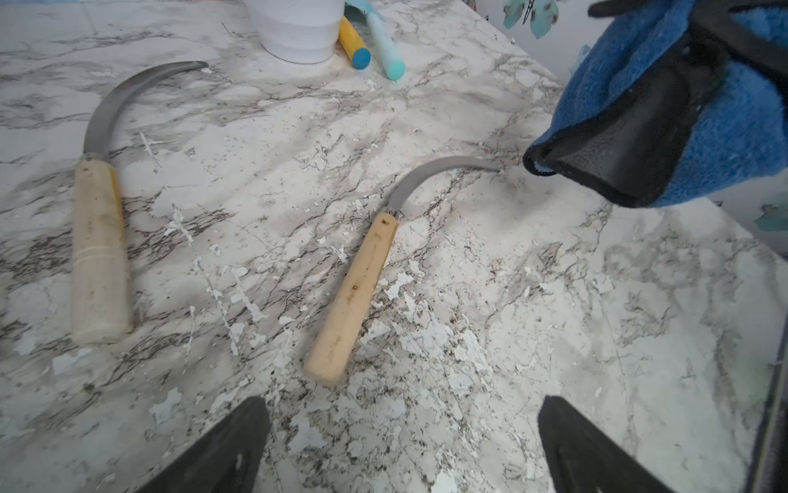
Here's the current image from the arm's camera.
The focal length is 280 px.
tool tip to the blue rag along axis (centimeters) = 8.3
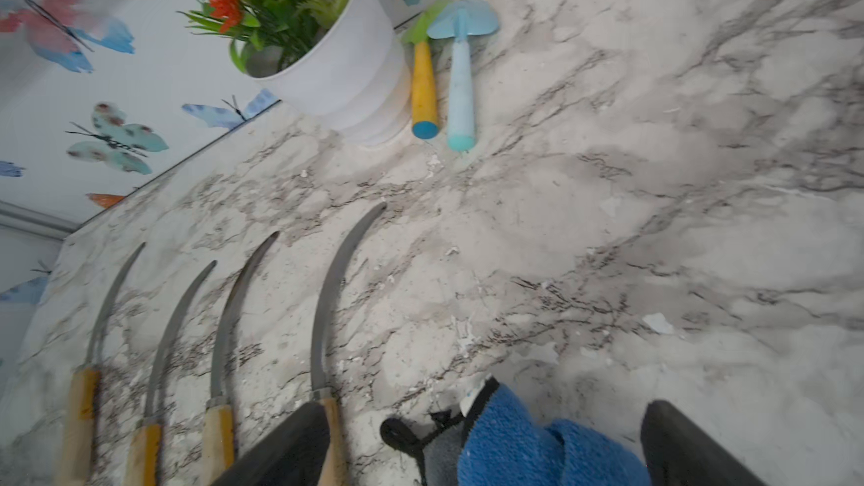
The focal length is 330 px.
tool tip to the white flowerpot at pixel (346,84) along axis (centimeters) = 23.1
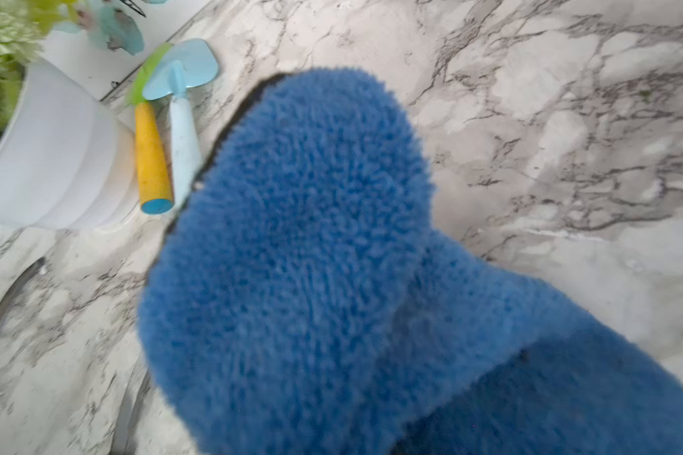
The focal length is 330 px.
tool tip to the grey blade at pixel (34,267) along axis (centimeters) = 21.3
